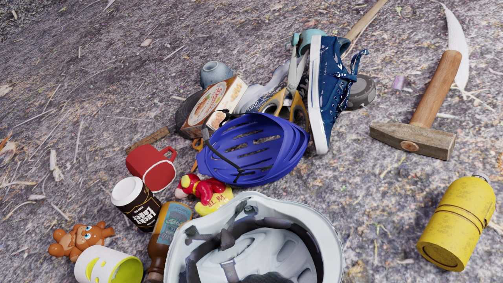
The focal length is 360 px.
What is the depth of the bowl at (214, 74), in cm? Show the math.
Edge pixels: (200, 84), (231, 70)
True size across the view ≈ 10.6 cm
Size in pixels = sqrt((231 - 200)^2 + (84 - 70)^2) = 34 px
Depth = focal length * true size / size in pixels = 360 * 10.6 / 34 = 112.2 cm
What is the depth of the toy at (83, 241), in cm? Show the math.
Edge pixels: (48, 250), (114, 234)
True size across the view ≈ 15.1 cm
Size in pixels = sqrt((114 - 48)^2 + (250 - 234)^2) = 68 px
Depth = focal length * true size / size in pixels = 360 * 15.1 / 68 = 79.9 cm
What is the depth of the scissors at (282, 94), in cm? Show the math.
Edge pixels: (307, 49), (307, 132)
True size across the view ≈ 19.2 cm
Size in pixels = 132 - 49 = 83 px
Depth = focal length * true size / size in pixels = 360 * 19.2 / 83 = 83.3 cm
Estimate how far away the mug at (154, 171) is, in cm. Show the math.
Edge pixels: (127, 168), (175, 168)
True size across the view ≈ 11.7 cm
Size in pixels = 175 - 127 = 48 px
Depth = focal length * true size / size in pixels = 360 * 11.7 / 48 = 87.8 cm
